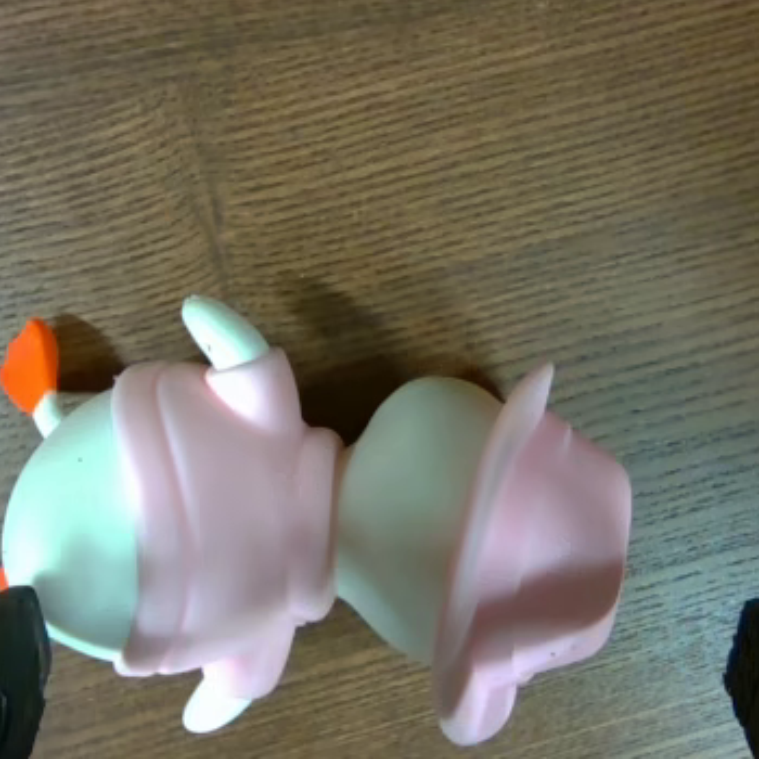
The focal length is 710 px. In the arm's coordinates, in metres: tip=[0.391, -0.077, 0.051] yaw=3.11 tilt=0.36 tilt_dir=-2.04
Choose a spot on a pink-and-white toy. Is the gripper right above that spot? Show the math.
Pink-and-white toy: at (202, 519)
Spot straight below the gripper: (384, 576)
Gap right in the image ≈ -0.027 m
Gap up in the image ≈ 0.009 m
Image right, in the arm's axes = (cos(yaw), sin(yaw)) = (cos(3.11), sin(3.11)) = (-1.000, 0.032)
Image up, in the arm's axes = (-sin(yaw), cos(yaw)) = (-0.032, -1.000)
Move = gap right · image right + gap up · image up = -0.027 · (-1.000, 0.032) + 0.009 · (-0.032, -1.000) = (0.027, -0.010) m
Target = tip + move = (0.391, -0.077) + (0.027, -0.010) = (0.418, -0.087) m
Length of the move = √(0.027² + (-0.010)²) = 0.029 m
Lined up (within 0.02 m)? 0.029 ≥ 0.02, so no
